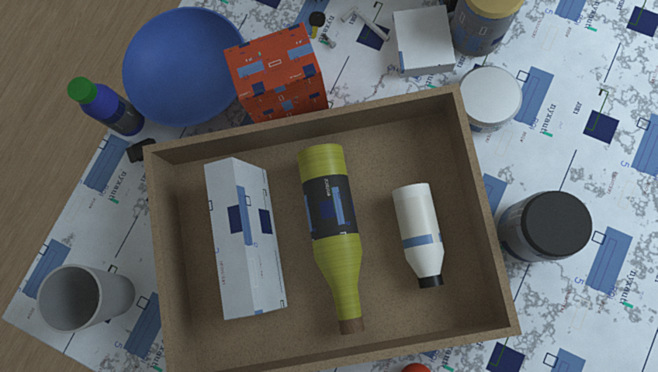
I'd like the distance from the camera to the hex key at pixel (366,21). Use mm. Just the number.
Answer:
685
How far from the camera would you say the bottle at pixel (420,232) is, in mm? Just the number.
Answer:
581
I'm trying to figure out how much farther back the bowl at pixel (181,67) is than the spot at pixel (179,332). Any idea, in mm? Just the number.
Answer:
115
Estimate the distance from the camera to the spot at pixel (133,118). Use mm. Just the number.
Answer:
660
